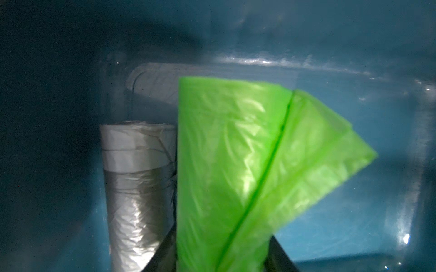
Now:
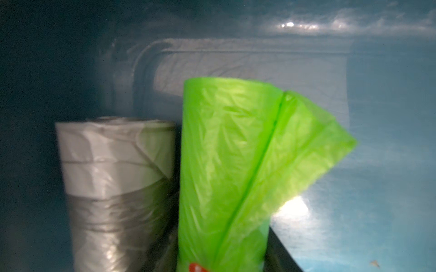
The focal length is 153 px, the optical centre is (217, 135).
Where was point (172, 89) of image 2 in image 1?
[155, 97]
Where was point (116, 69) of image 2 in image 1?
[111, 82]
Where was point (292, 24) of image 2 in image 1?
[234, 57]
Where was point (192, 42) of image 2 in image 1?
[169, 65]
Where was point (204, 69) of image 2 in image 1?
[178, 83]
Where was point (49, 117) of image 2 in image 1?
[66, 116]
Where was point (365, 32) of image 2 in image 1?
[277, 64]
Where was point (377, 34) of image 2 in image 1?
[283, 66]
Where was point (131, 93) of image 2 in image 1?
[123, 99]
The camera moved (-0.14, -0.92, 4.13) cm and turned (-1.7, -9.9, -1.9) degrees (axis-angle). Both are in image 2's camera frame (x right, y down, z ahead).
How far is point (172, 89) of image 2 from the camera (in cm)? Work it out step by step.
Same point in image 1: (155, 97)
Lens distortion: small
Without the rotation = (155, 97) rotated by (1.7, 9.9, 1.9) degrees = (185, 93)
Disparity in x = 185 - 172 = 13 px
Pixels from centre = 185 - 217 = -32 px
Depth = (focal length × move right - pixels from centre × move ahead) / disparity = (153 × (-0.14) - (-32) × 4.13) / 13 = (-21.42 - (-132.16)) / 13 = 110.74 / 13 = 8.5 cm
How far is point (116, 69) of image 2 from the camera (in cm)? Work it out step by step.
Same point in image 1: (111, 82)
Lens distortion: small
Without the rotation = (111, 82) rotated by (1.7, 9.9, 1.9) degrees = (147, 79)
Disparity in x = 147 - 116 = 31 px
Pixels from centre = 147 - 217 = -70 px
Depth = (focal length × move right - pixels from centre × move ahead) / disparity = (153 × (-0.14) - (-70) × 4.13) / 31 = (-21.42 - (-289.1)) / 31 = 267.68 / 31 = 8.6 cm
